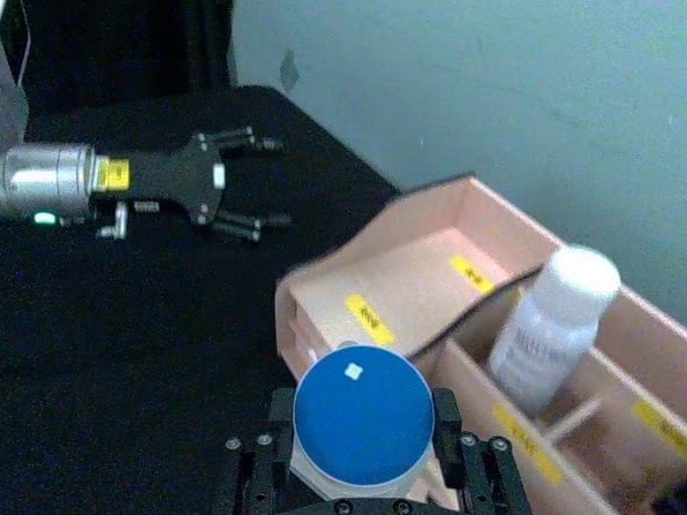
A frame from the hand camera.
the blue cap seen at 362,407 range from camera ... 156 mm
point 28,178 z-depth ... 314 mm
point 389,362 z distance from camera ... 164 mm
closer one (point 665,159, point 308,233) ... point 665,159
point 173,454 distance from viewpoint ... 326 mm
